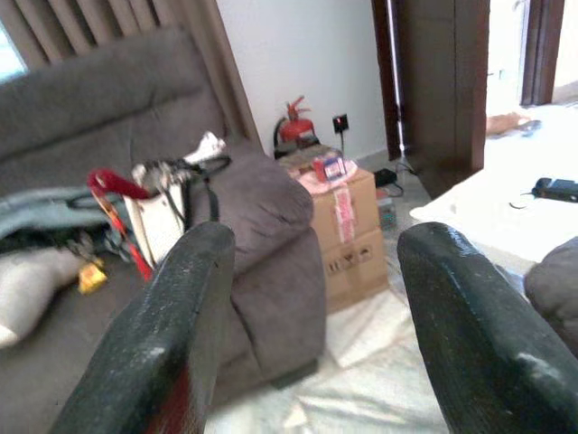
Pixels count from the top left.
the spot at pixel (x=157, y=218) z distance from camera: 82.8 cm
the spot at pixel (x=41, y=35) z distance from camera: 116.4 cm
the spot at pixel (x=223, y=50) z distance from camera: 134.8 cm
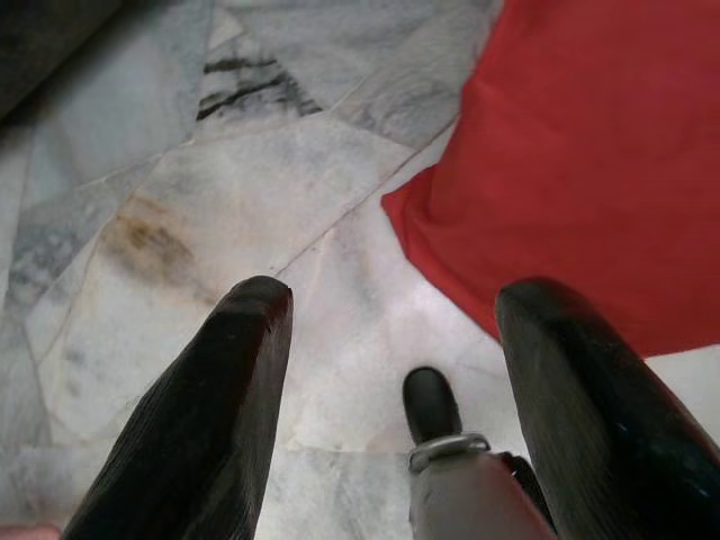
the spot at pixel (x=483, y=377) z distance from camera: 62.6 cm
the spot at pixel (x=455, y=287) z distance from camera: 60.6 cm
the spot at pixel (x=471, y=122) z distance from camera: 40.2 cm
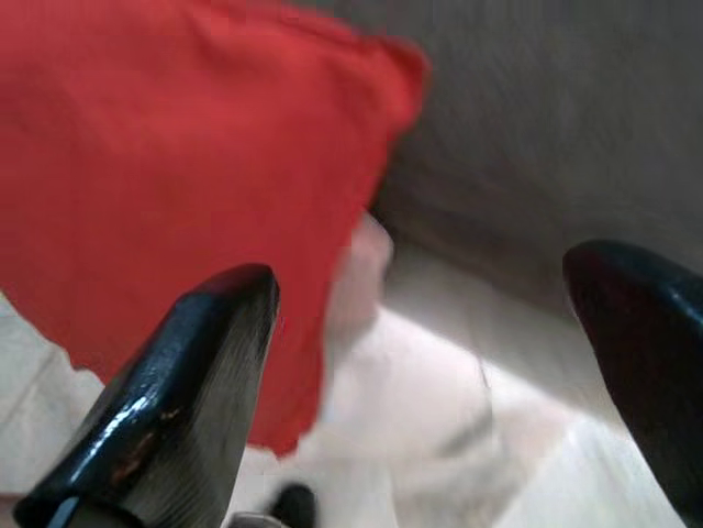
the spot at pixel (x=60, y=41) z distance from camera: 24.2 cm
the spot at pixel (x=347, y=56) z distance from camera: 21.7 cm
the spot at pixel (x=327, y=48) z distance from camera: 21.9 cm
